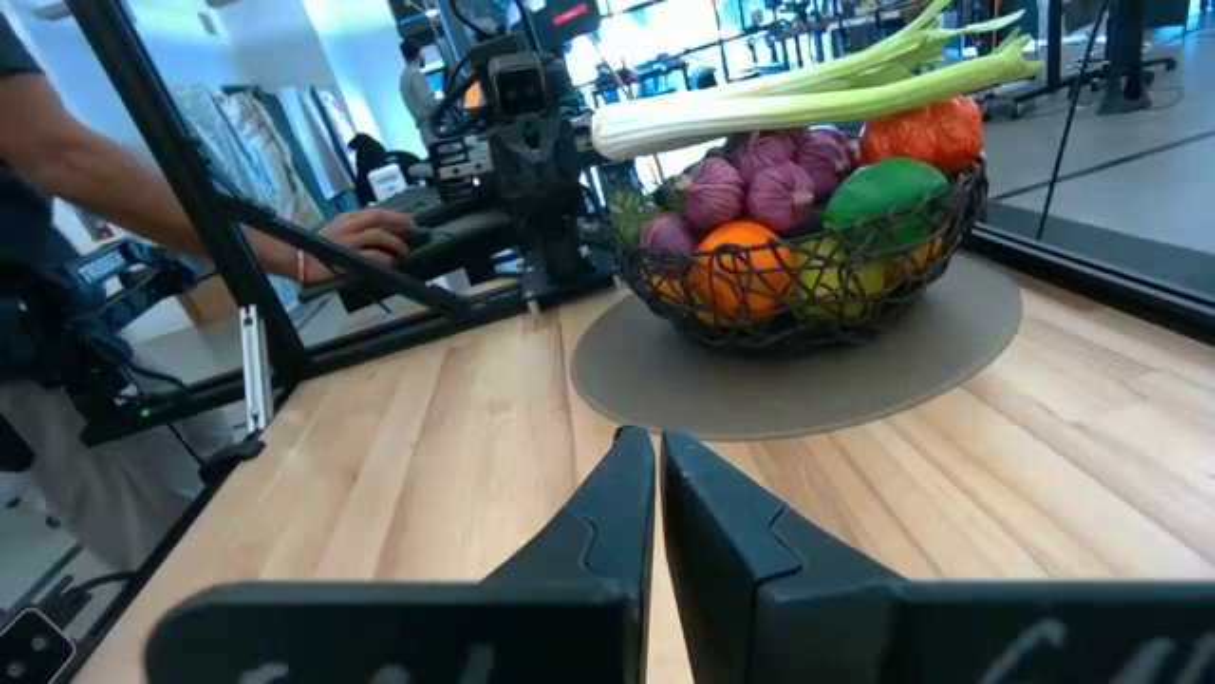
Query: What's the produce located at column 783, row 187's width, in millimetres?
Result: 48 millimetres
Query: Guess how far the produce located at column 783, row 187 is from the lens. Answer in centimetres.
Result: 42.8 centimetres
